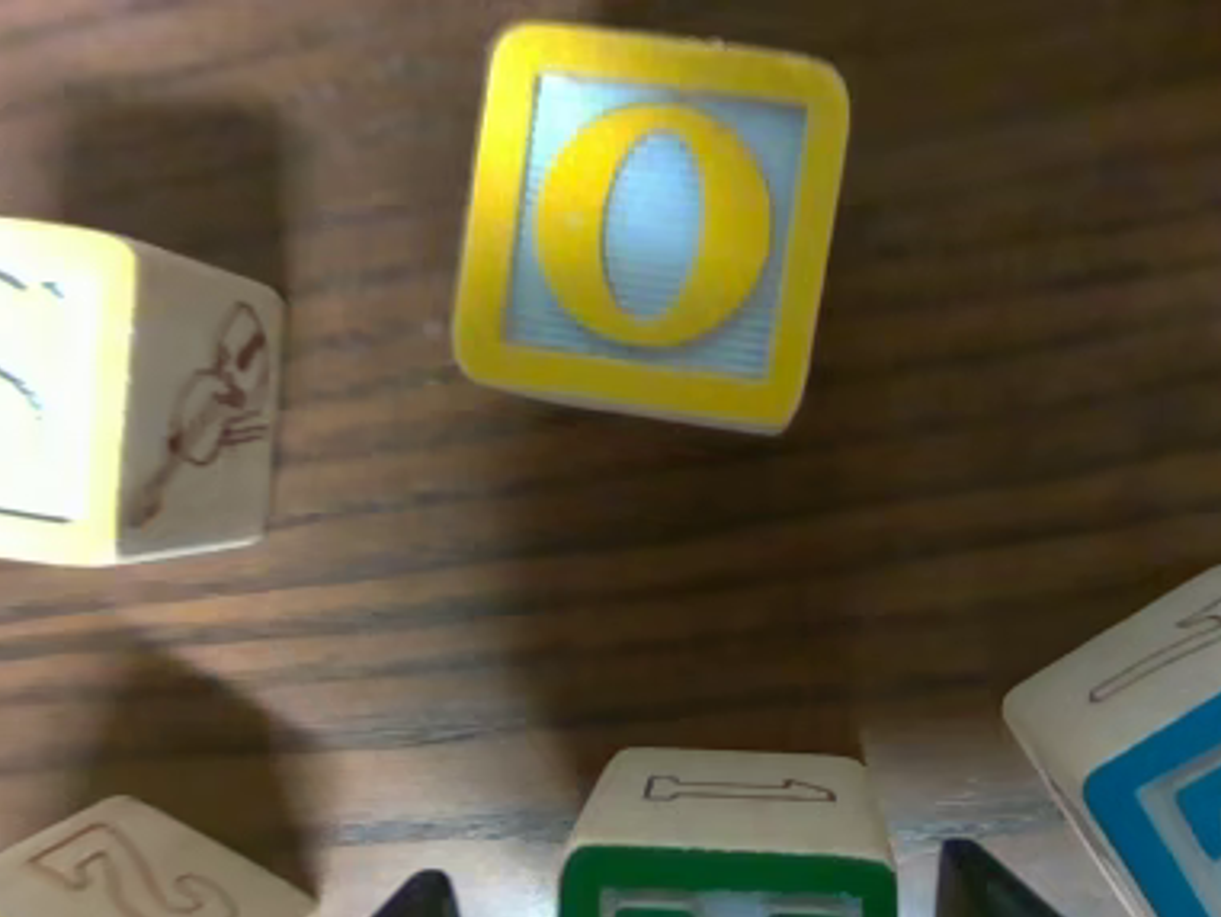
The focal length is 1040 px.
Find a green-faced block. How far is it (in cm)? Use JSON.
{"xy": [725, 886], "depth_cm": 8.9}
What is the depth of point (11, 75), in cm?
12.0
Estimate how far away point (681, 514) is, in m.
0.117
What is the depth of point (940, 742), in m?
0.117
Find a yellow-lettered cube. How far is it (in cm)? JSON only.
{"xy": [43, 357], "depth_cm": 9.1}
